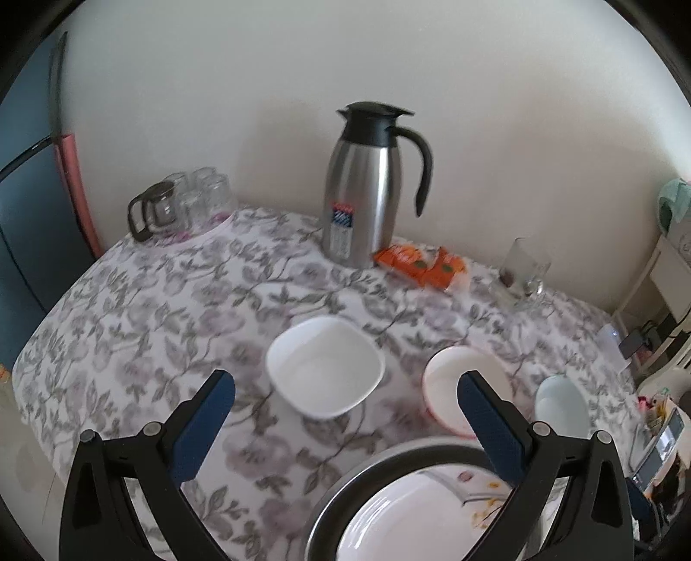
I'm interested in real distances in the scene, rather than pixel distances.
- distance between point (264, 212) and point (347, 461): 54 cm.
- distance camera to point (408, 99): 38 cm.
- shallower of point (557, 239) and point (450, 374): Point (450, 374).
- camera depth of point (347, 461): 24 cm.
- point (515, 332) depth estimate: 38 cm.
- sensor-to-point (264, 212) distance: 59 cm.
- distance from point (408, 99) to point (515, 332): 46 cm.
